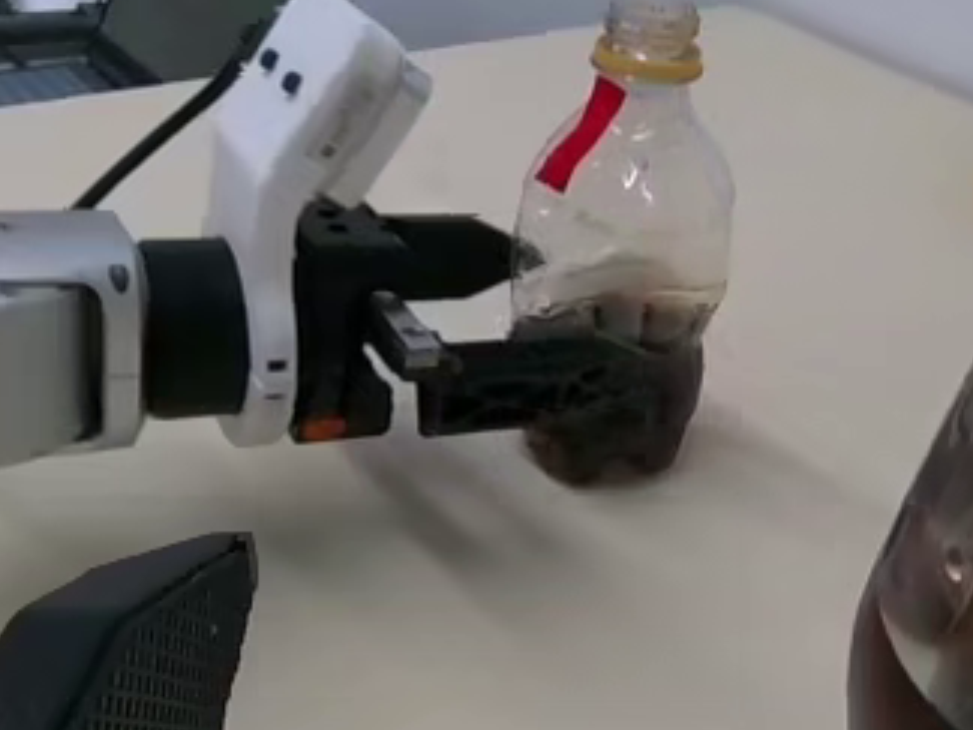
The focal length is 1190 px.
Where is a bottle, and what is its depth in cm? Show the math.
Location: (623, 232)
Edge pixels: (514, 233), (727, 251)
Size in pixels = sqrt((727 - 514)^2 + (251 - 233)^2) = 214 px
Actual size: about 6.4 cm
Depth = focal length * actual size / size in pixels = 1190 * 6.4 / 214 = 35.6 cm
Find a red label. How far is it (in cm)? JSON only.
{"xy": [611, 94], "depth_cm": 33.7}
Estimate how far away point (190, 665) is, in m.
0.087
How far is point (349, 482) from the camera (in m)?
0.373
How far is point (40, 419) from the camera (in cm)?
28.2
